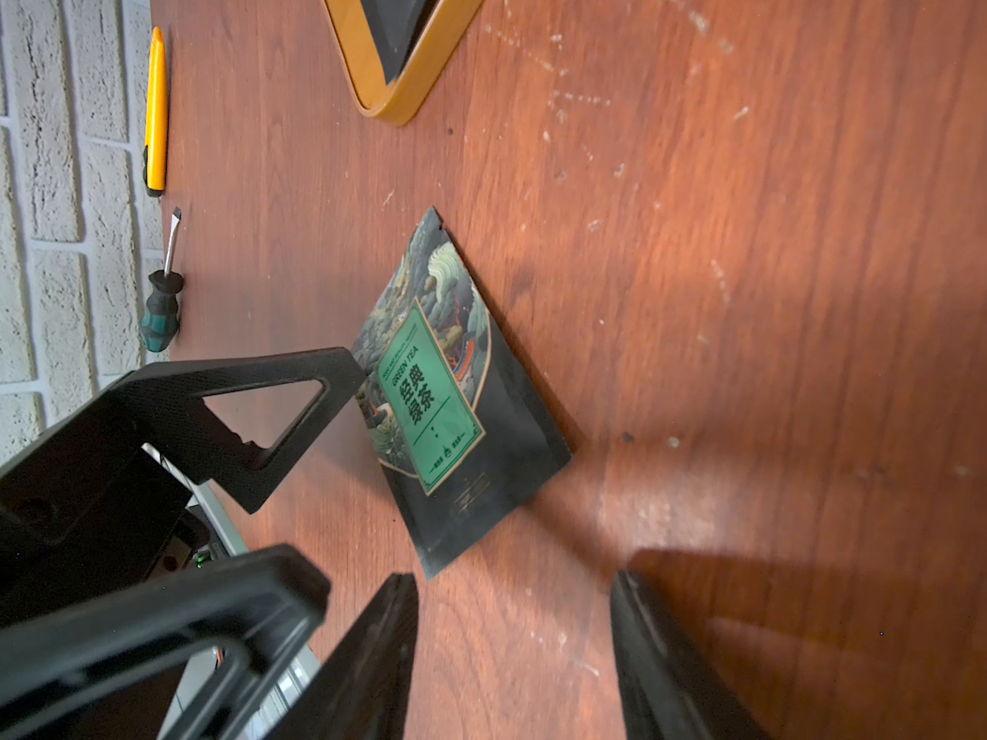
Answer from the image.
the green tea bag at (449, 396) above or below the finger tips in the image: Above.
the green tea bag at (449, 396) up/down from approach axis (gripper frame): Up by 1.9 centimeters.
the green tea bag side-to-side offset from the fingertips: Left by 2.2 centimeters.
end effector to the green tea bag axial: 5.1 centimeters.
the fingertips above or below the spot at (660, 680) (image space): Above.
